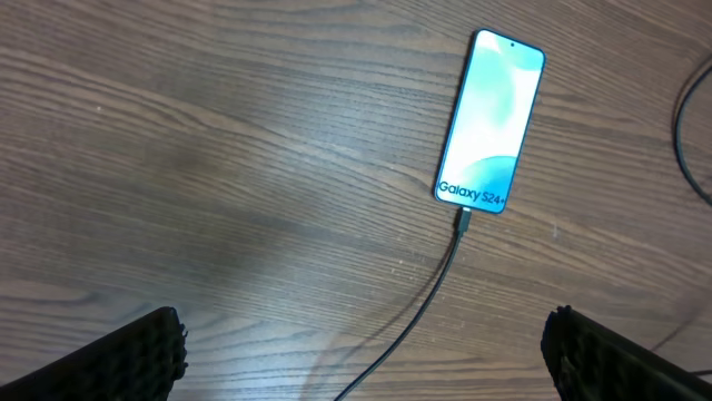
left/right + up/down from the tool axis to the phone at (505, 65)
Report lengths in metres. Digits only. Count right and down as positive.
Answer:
0.133, -0.040
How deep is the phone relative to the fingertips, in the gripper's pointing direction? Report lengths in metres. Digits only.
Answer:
0.272
